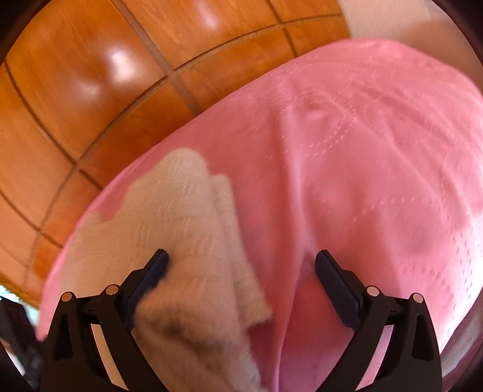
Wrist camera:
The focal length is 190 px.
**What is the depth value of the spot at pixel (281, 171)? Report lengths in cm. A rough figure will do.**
Approx. 16 cm

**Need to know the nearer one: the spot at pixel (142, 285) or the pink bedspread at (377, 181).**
The spot at pixel (142, 285)

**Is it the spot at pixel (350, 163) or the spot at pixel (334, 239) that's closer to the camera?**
The spot at pixel (334, 239)

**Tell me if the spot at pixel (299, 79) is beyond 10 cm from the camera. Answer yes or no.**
Yes

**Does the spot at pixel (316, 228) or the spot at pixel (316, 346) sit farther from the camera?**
The spot at pixel (316, 228)

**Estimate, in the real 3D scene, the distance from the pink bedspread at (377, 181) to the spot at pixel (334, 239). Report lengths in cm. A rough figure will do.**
Approx. 6 cm

